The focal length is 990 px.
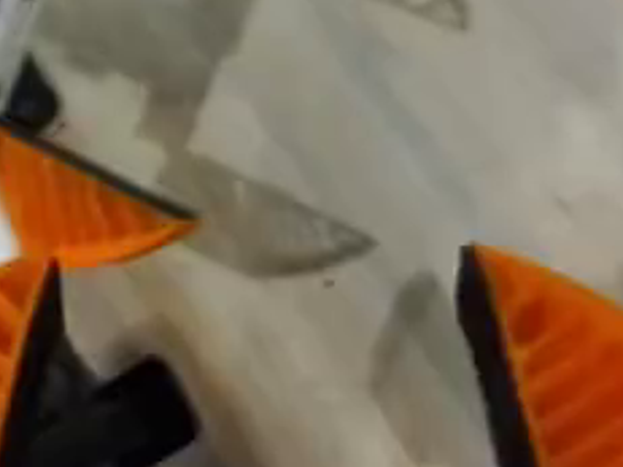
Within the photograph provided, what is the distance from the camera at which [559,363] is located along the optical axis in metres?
0.15

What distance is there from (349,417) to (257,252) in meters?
0.09

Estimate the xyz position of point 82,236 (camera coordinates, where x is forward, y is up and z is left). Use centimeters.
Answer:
(28.8, -0.1, 6.8)

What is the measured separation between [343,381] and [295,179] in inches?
3.77

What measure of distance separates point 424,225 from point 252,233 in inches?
3.21

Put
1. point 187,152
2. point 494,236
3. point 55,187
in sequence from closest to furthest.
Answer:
point 55,187
point 494,236
point 187,152

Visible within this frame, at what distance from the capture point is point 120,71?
0.48 metres

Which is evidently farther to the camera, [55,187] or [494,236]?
[494,236]

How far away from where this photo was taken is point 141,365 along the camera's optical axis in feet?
1.55

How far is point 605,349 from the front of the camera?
0.498 ft

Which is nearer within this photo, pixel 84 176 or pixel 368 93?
pixel 84 176

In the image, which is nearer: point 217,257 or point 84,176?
point 84,176

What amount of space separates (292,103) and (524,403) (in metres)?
0.33

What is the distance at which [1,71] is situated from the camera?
12.70 inches

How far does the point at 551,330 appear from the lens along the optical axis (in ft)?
0.52

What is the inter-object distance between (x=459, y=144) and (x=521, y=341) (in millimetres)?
284

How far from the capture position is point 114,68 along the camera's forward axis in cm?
48.6

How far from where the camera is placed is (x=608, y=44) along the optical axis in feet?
1.37

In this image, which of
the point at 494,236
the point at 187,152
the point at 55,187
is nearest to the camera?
the point at 55,187

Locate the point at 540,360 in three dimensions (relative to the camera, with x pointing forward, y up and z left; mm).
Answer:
(152, -19, -34)

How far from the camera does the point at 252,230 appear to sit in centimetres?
46.4

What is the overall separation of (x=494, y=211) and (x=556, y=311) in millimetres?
272

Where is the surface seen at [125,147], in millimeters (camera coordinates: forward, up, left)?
(484, 43, 93)
